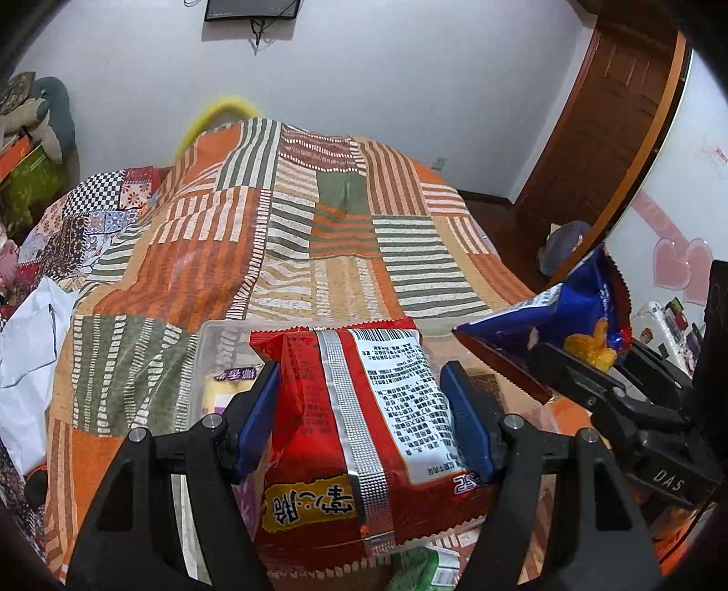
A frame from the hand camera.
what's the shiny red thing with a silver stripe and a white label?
it's a sealed snack packet.
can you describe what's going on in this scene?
a gripper is holding a red snack packet over a clear plastic container, with a second robot arm on the right near a blue snack packet. behind them is a bed with a striped patchwork cover in orange, green and cream. there's a plain pale wall at the back and a brown wooden door on the right.
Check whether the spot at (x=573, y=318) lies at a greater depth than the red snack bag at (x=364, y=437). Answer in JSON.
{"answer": true}
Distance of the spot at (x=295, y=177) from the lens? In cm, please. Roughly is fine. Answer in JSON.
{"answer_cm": 47}
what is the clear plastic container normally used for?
storing or holding things
